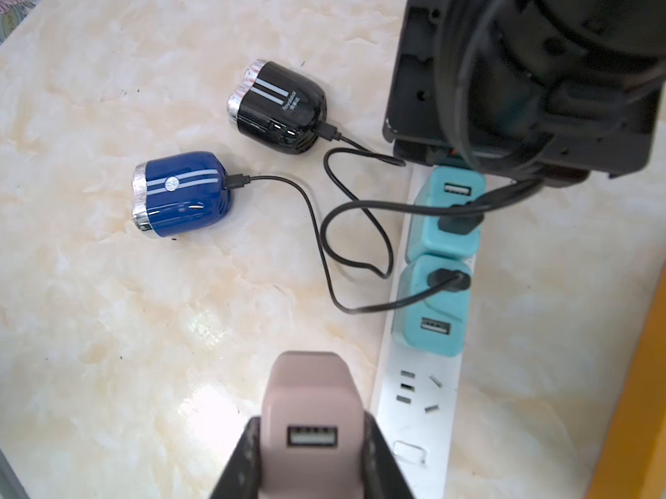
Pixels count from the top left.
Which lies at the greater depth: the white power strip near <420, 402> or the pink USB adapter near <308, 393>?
the white power strip
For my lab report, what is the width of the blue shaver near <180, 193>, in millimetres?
approximately 66 mm
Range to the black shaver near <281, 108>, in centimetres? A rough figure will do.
approximately 23 cm
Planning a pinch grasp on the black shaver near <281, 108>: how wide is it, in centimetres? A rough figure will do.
approximately 7 cm
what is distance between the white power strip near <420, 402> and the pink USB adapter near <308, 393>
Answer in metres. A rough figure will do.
approximately 0.12 m
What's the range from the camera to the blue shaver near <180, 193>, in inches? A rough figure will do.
approximately 9 in
